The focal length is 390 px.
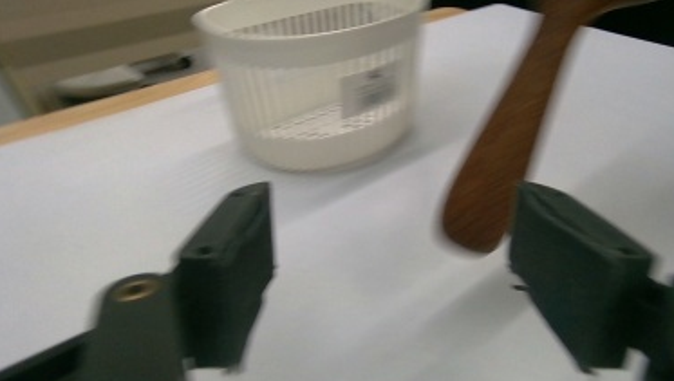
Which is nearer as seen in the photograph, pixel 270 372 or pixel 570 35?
pixel 570 35

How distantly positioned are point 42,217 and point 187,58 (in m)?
2.017

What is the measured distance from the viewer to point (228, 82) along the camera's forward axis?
0.264m

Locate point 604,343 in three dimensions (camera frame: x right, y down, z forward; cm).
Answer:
(5.0, 2.9, 7.2)

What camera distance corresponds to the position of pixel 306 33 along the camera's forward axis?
330 millimetres

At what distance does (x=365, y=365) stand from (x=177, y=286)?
12.9 centimetres

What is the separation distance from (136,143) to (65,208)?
0.274ft

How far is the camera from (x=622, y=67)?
1.282 ft

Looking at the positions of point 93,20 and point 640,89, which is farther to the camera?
point 93,20

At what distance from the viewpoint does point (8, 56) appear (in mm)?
1133

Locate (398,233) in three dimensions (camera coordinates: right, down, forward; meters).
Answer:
(0.037, 0.026, 0.237)

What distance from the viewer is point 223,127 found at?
0.351 metres

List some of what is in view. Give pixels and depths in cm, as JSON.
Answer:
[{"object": "brush handle", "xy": [499, 167], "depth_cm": 16.2}]

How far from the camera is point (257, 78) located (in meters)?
0.246

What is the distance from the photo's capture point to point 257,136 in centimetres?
27.9

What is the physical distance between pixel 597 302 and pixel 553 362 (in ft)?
0.404

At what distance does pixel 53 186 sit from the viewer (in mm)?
298
